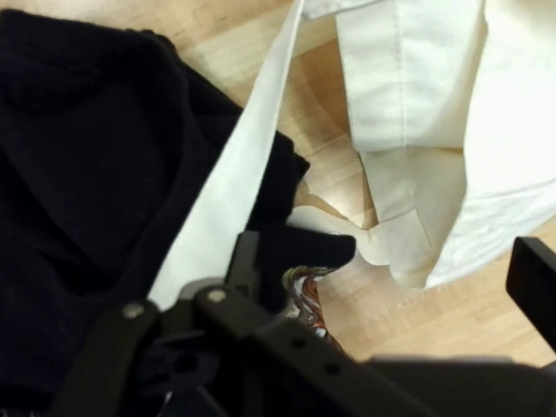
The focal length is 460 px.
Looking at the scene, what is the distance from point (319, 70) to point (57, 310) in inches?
6.84

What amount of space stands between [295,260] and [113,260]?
0.259 feet

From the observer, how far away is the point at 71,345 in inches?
7.86

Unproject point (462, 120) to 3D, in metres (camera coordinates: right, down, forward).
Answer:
(0.089, -0.042, 0.214)

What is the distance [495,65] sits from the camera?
19.5 cm

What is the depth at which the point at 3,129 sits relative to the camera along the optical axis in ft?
0.534

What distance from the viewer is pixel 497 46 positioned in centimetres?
19.3

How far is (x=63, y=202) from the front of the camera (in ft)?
0.556

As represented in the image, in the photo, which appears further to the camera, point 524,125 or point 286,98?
point 286,98

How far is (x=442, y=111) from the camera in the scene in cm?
21.1

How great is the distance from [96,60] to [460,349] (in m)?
0.315

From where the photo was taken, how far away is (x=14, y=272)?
0.620 feet

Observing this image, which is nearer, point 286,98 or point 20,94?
point 20,94

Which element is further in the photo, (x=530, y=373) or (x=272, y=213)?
(x=272, y=213)

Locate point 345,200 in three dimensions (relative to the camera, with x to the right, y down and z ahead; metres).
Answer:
(0.042, -0.005, 0.284)

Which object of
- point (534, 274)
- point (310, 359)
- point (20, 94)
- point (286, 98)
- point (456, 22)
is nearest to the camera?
point (310, 359)

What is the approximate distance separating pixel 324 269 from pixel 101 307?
4.02 inches

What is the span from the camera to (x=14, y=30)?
6.45 inches

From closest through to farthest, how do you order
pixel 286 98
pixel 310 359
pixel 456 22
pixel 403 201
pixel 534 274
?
pixel 310 359, pixel 534 274, pixel 456 22, pixel 286 98, pixel 403 201

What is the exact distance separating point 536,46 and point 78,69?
0.193 meters

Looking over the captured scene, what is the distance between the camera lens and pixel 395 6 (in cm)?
18.5

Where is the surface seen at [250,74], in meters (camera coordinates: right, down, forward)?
(-0.015, -0.073, 0.247)

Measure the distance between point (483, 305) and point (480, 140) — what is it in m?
0.175
